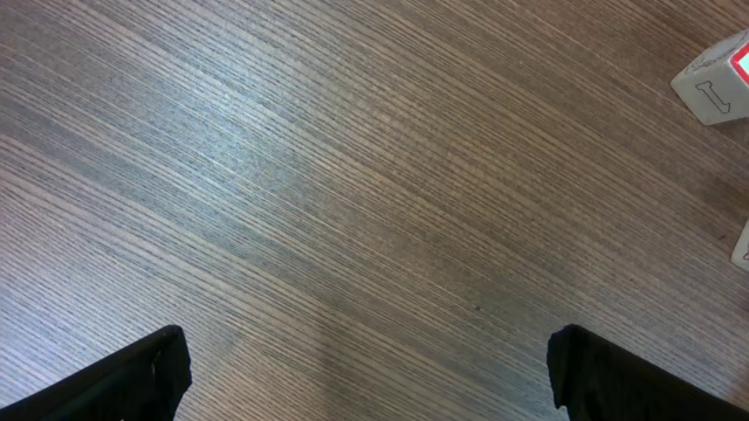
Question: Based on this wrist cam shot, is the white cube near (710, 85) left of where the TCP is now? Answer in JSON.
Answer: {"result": false}

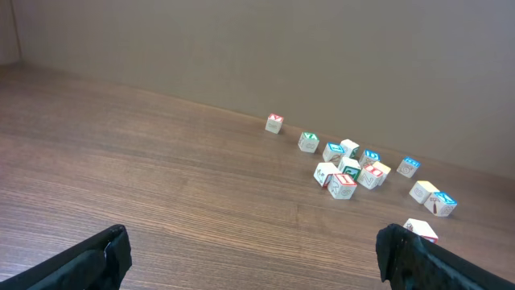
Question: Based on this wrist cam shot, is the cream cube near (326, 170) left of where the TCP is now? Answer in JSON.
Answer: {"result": false}

